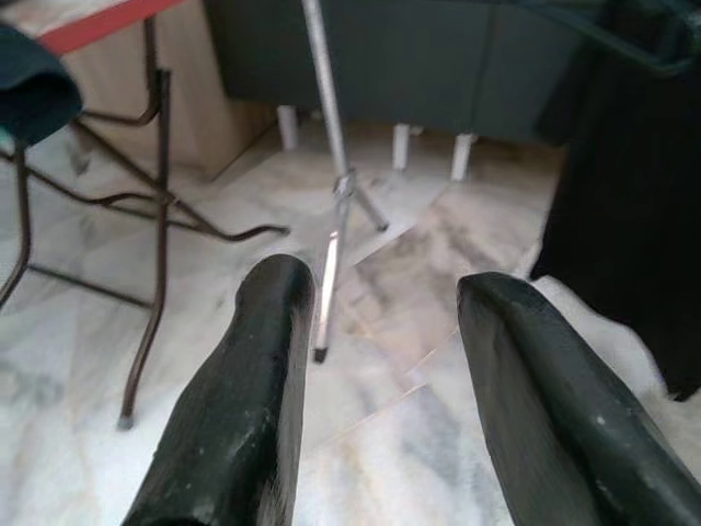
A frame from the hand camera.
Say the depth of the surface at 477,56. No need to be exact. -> 40 in.
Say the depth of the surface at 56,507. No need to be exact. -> 30 in.
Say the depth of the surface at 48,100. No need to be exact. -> 12 in.
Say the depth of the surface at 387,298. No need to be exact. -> 42 in.
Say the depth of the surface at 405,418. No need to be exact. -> 33 in.
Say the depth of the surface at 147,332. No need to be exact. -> 33 in.
